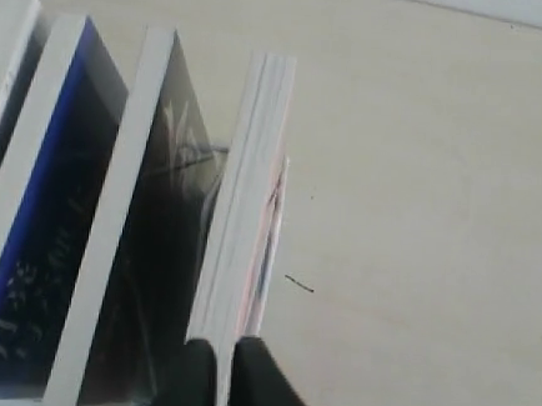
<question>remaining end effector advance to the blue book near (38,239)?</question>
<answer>11.4 centimetres</answer>
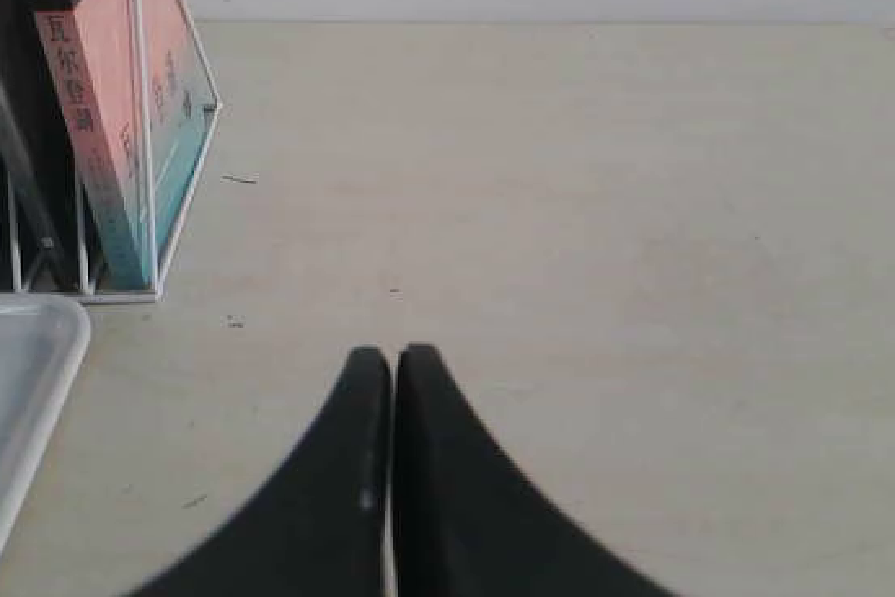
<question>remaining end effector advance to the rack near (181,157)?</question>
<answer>34.9 centimetres</answer>
